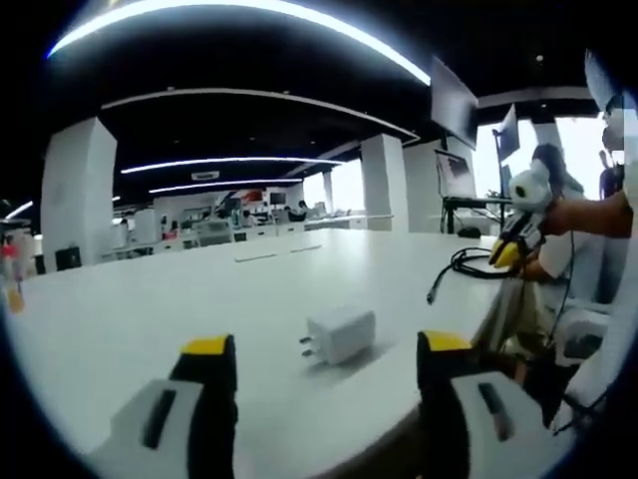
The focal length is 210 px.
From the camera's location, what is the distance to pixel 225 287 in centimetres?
35.3

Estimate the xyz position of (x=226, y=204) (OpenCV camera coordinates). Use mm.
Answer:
(-2791, -990, 5598)

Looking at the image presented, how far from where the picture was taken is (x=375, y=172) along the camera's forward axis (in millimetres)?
4516

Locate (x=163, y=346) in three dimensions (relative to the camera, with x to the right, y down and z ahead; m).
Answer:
(-0.170, 0.116, 0.153)

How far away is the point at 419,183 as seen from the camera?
4837mm

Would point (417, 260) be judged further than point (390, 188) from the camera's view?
No

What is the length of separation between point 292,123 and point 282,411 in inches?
167.29

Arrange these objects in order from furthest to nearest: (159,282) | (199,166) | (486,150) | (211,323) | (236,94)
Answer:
1. (199,166)
2. (486,150)
3. (236,94)
4. (159,282)
5. (211,323)

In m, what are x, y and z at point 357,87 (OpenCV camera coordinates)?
(0.527, -2.302, 2.573)

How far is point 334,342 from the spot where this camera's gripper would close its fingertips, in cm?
3.1

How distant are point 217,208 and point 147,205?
8.282ft

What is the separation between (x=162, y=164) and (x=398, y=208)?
554.3cm

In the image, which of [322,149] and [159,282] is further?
[322,149]

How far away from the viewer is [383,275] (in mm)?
358

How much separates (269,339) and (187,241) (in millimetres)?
2471

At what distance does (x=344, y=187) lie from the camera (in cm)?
597.2

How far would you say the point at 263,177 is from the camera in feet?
19.21

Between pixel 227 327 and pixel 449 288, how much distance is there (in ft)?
0.97

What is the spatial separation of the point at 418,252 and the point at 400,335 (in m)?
0.37

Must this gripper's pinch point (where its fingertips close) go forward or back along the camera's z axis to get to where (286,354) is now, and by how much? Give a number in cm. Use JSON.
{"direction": "forward", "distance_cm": 3.8}

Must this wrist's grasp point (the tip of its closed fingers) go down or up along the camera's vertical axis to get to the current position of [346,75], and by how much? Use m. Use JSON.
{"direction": "up", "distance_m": 2.319}

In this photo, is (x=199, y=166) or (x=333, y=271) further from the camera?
(x=199, y=166)

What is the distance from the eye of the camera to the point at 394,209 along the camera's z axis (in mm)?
4365

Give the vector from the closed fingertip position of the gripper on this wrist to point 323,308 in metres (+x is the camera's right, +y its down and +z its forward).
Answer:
(0.003, 0.038, 0.128)

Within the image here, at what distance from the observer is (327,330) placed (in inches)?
5.45

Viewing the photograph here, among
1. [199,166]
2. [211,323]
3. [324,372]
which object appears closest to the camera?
[324,372]

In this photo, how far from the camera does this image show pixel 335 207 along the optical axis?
617.2 centimetres
